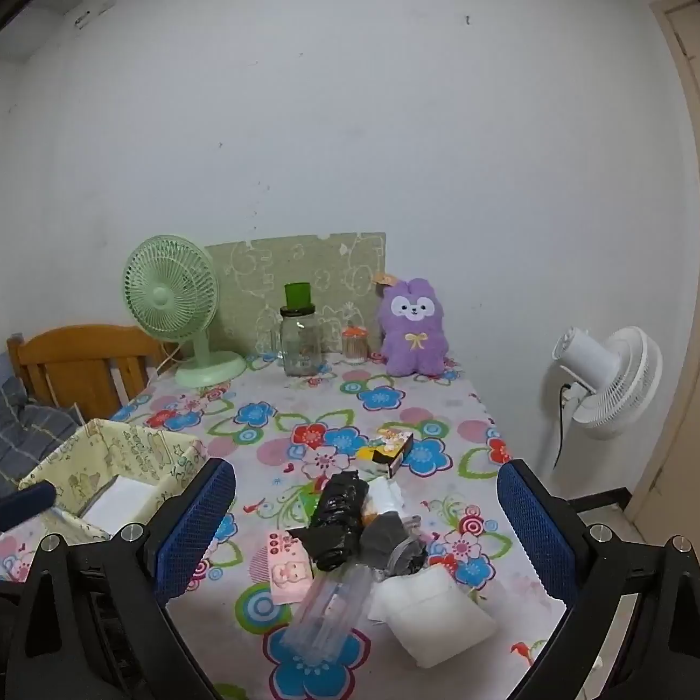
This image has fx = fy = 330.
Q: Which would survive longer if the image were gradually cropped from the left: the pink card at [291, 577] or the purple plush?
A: the purple plush
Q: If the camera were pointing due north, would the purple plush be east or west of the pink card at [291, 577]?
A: east
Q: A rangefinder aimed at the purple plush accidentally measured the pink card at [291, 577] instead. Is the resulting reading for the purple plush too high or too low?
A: too low
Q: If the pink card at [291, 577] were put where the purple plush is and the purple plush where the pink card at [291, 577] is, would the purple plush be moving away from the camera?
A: no
